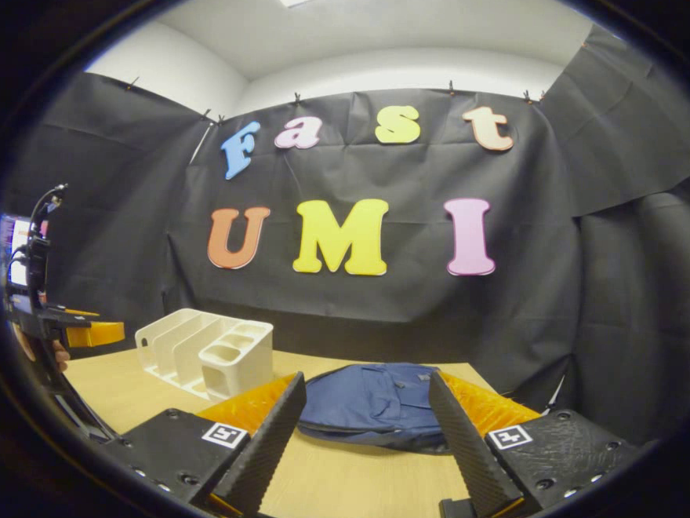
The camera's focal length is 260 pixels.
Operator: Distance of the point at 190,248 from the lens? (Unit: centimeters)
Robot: 123 centimetres
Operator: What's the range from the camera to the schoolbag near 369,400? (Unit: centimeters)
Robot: 46 centimetres
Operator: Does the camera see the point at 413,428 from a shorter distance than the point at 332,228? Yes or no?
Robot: Yes
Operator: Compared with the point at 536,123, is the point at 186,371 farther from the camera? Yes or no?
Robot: No
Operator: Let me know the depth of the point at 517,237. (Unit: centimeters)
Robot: 81 centimetres
